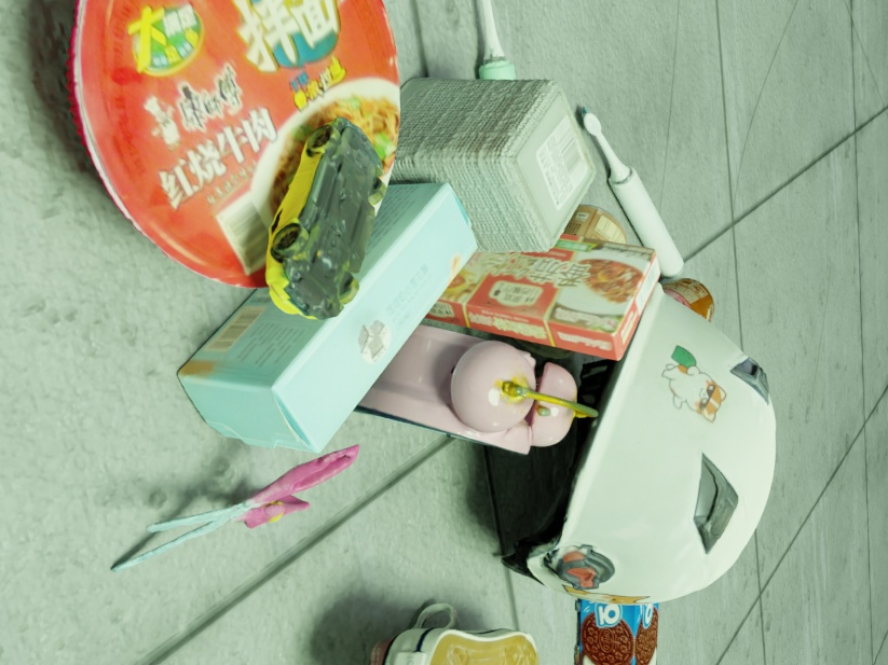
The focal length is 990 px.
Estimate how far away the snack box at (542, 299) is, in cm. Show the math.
Edges: (462, 268), (645, 307)
True size ≈ 12.1 cm
Apparent size = √((645 - 462)² + (307 - 268)²) = 187 px
Depth = focal length × true size / apparent size = 990 × 12.1 / 187 = 64.1 cm
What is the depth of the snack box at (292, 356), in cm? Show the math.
Edges: (453, 191), (220, 435)
True size ≈ 18.8 cm
Apparent size = √((453 - 220)² + (435 - 191)²) = 337 px
Depth = focal length × true size / apparent size = 990 × 18.8 / 337 = 55.2 cm
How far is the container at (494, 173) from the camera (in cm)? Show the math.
Edges: (392, 167), (595, 166)
True size ≈ 12.7 cm
Apparent size = √((595 - 392)² + (167 - 166)²) = 203 px
Depth = focal length × true size / apparent size = 990 × 12.7 / 203 = 61.9 cm
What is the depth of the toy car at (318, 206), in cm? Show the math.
Edges: (349, 120), (292, 314)
True size ≈ 9.8 cm
Apparent size = √((349 - 292)² + (314 - 120)²) = 202 px
Depth = focal length × true size / apparent size = 990 × 9.8 / 202 = 48.0 cm
